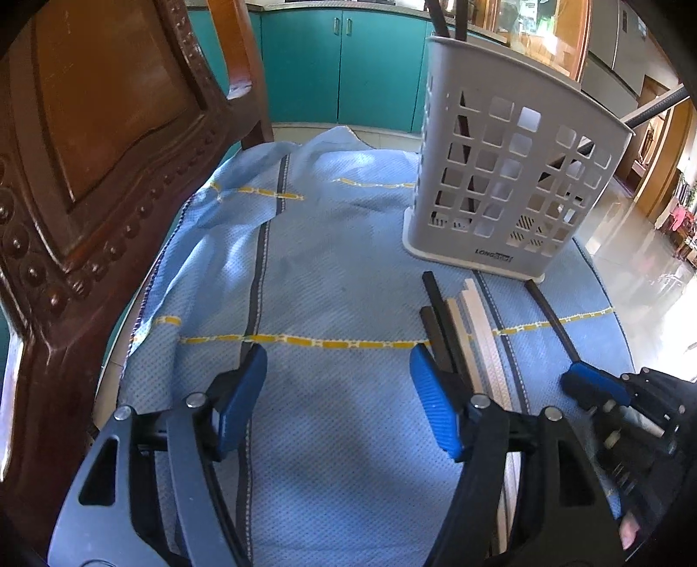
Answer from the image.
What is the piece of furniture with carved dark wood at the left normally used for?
It looks like a chair, which is used for sitting on.

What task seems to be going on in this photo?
Thin sticks seem to be being sorted into or out of a plastic basket.

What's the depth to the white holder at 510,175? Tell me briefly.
12 centimeters.

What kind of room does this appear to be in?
A home kitchen or dining area

